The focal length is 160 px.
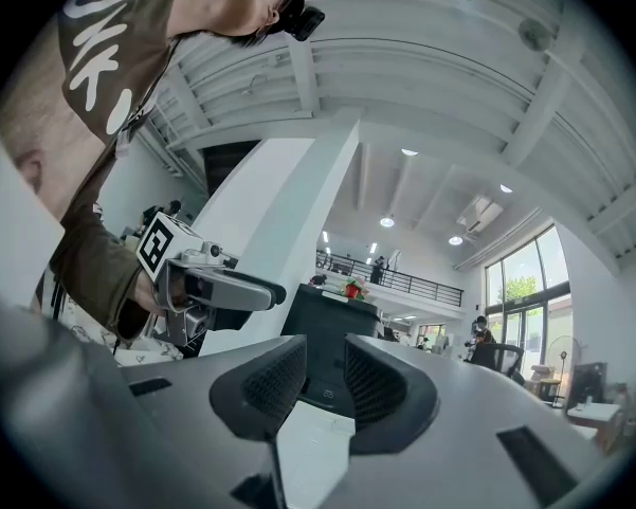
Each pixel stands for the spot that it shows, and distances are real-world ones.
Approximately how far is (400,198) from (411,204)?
0.559 meters

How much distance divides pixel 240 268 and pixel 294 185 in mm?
477

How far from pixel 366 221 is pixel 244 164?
23.116 ft

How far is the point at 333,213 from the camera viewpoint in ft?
26.636

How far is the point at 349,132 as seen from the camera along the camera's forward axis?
0.946m

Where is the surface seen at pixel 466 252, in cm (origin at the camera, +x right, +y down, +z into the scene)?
(680.9, -13.3, 568.9)

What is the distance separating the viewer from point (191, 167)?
259.4 cm

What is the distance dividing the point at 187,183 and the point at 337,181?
3.843m

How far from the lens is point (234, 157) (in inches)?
79.12

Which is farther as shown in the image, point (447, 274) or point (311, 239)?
point (447, 274)

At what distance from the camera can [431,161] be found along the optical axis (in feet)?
13.543

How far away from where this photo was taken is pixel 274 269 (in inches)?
23.61

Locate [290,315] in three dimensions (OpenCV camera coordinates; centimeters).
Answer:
(-14.4, 31.8, 79.0)

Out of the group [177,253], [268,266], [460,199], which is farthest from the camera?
[460,199]

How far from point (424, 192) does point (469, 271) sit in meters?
4.362

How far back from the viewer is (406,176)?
16.452ft

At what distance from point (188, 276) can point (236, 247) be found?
113.6 centimetres

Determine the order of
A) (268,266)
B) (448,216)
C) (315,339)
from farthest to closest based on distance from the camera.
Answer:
(448,216)
(315,339)
(268,266)

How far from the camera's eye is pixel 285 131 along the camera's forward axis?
142.4cm

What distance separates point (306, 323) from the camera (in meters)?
0.763

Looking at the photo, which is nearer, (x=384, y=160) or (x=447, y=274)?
(x=384, y=160)

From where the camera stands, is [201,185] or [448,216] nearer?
[201,185]

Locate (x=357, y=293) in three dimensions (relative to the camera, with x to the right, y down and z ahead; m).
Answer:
(0.200, 0.201, 0.785)
